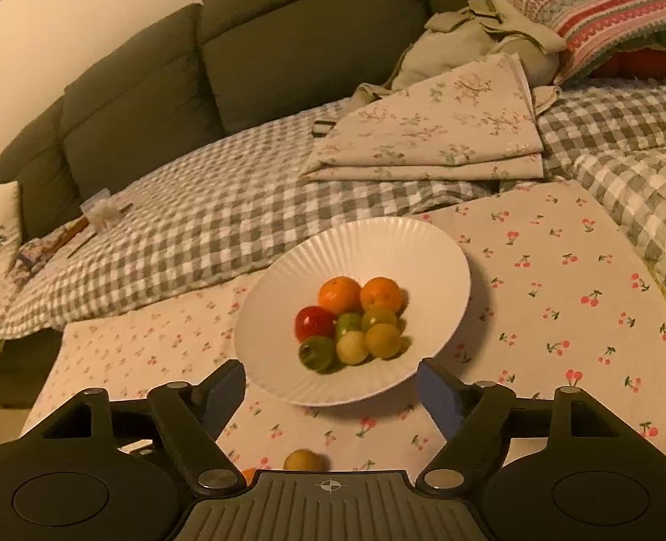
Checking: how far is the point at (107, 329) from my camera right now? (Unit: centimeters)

around 53.5cm

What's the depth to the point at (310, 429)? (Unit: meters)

around 0.287m

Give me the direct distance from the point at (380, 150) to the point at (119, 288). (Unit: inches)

around 17.3in

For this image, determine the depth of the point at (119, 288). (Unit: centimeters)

around 54.2cm

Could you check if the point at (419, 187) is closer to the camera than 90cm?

yes

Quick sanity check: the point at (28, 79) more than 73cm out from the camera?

yes

